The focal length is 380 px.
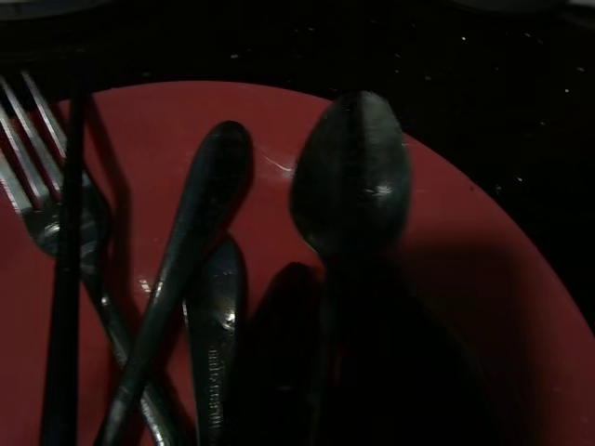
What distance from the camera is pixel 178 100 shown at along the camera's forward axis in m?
0.130

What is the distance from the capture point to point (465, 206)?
0.119 meters

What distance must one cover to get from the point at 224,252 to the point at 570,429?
94mm

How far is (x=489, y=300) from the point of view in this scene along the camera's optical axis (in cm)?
10.5

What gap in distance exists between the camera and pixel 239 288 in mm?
99

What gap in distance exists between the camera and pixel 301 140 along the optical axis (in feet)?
0.409

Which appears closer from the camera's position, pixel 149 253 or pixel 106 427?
pixel 106 427

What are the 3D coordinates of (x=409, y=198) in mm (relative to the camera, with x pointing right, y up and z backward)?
(33, 8, -116)

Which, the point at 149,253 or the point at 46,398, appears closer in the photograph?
the point at 46,398

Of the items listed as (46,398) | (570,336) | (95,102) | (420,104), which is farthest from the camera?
(420,104)

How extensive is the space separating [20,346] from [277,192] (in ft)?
0.264

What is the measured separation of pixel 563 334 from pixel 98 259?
124 millimetres

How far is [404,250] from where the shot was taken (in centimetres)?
11.3

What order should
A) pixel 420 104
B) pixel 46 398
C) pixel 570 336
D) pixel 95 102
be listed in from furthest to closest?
pixel 420 104 > pixel 95 102 > pixel 570 336 > pixel 46 398

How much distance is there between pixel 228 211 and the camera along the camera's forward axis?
10.9 cm

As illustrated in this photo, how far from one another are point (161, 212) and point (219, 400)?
5.8cm

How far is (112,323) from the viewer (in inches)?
3.80

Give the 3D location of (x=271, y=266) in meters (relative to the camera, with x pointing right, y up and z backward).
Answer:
(-0.009, -0.012, -0.107)

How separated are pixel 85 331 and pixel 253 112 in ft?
0.276

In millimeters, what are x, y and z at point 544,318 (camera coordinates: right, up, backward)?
(64, -25, -100)

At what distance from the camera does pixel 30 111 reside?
5.08 inches
